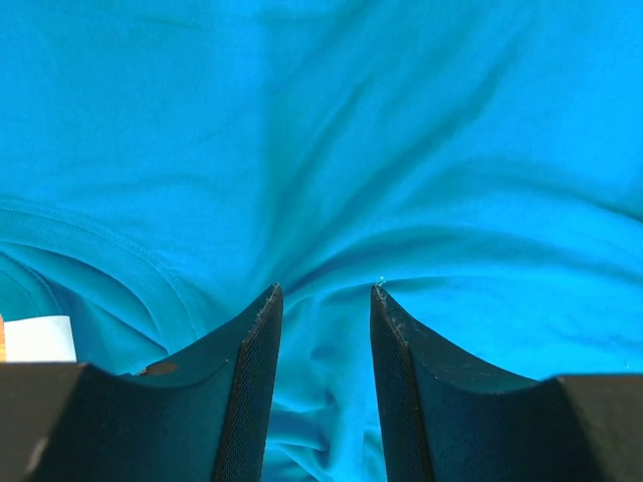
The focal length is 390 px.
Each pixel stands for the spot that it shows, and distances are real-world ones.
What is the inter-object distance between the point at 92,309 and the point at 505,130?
22.3 centimetres

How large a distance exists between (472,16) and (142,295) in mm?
204

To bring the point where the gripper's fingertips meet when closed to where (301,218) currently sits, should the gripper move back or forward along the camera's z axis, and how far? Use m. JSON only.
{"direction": "forward", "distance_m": 0.046}

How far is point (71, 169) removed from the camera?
178 millimetres

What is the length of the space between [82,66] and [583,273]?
0.884ft

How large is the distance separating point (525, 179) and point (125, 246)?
20.3 cm

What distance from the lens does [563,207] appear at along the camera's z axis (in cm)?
20.3

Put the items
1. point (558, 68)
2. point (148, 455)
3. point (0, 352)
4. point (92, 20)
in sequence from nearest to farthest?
point (148, 455) < point (92, 20) < point (558, 68) < point (0, 352)

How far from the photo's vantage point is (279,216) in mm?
194

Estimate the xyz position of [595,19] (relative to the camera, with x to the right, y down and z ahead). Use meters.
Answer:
(0.120, -0.101, 0.174)

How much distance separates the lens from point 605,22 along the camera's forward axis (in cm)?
17.5

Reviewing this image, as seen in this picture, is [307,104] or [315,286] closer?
[307,104]

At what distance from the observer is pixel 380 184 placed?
0.19 m

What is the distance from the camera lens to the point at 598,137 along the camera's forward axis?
0.633 feet

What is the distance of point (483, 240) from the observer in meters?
0.21

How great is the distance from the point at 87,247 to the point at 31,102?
67mm

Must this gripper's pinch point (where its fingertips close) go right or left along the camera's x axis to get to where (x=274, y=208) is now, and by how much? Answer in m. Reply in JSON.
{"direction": "left", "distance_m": 0.025}

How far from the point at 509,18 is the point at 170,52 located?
0.15 metres

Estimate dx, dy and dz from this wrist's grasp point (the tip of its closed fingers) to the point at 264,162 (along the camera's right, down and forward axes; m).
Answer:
(-0.029, -0.059, 0.036)

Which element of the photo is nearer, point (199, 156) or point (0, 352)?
point (199, 156)

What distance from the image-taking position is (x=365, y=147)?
0.19 metres

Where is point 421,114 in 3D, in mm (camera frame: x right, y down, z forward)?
(44, -60, 183)

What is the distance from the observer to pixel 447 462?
0.06 meters

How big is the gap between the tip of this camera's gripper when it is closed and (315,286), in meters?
0.06

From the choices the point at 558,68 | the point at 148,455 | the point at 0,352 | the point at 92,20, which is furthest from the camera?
the point at 0,352

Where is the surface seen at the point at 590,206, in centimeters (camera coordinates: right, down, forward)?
(13.8, -2.0, 20.5)

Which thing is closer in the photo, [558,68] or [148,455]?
[148,455]
